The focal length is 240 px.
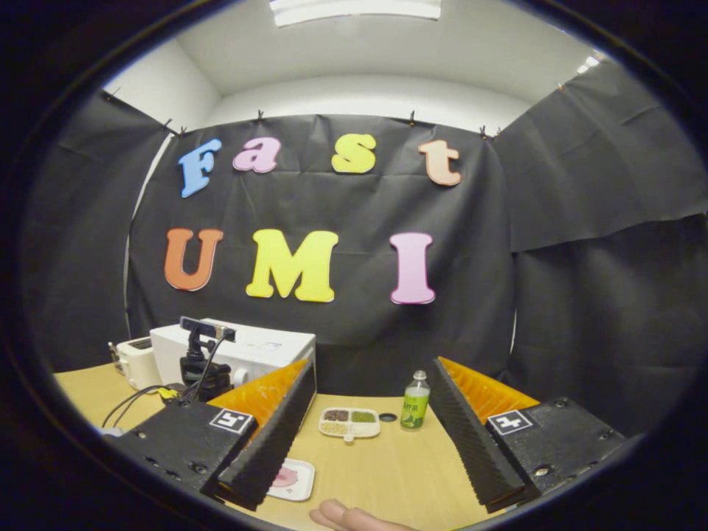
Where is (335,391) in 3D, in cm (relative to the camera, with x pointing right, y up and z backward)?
(-7.0, -50.2, -72.1)

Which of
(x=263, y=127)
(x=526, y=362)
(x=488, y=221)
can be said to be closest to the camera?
(x=526, y=362)

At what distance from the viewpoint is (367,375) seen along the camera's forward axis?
735 mm

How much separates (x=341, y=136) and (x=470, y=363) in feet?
3.900

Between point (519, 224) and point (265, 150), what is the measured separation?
1.125 meters

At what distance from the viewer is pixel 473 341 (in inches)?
28.70

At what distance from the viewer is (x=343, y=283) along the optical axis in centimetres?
80.3

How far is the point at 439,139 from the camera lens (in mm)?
872

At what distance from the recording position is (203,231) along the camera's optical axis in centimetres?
83.6

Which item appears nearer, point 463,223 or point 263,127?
point 463,223

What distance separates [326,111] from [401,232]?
36.34 inches

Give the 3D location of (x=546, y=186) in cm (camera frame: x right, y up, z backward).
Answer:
(65.4, 31.5, -56.1)

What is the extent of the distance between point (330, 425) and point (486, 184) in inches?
43.42

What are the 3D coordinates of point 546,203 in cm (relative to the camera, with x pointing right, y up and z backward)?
(63.8, 24.3, -56.0)

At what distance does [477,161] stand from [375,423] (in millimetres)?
1149

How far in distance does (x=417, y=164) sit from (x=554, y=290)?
0.736 meters

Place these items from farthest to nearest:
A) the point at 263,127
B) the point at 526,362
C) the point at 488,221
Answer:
the point at 263,127 > the point at 488,221 > the point at 526,362

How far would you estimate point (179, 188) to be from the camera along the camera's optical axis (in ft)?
2.654

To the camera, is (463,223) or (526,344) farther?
(463,223)

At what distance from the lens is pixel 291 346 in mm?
552

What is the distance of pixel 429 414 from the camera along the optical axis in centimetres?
53.0

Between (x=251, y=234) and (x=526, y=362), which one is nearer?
(x=526, y=362)

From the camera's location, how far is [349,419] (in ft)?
1.704
